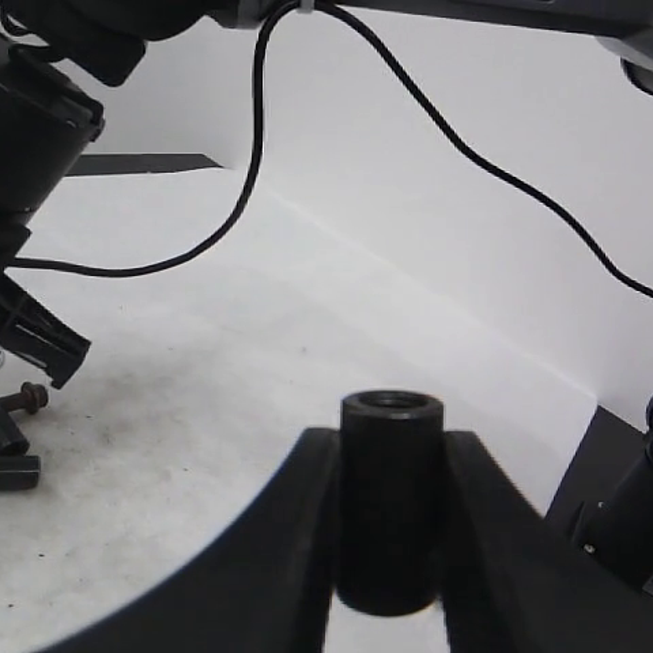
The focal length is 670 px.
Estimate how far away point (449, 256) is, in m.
0.82
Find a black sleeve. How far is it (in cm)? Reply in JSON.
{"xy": [393, 510], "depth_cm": 10.5}
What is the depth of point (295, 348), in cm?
60.8
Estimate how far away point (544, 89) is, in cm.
70.7
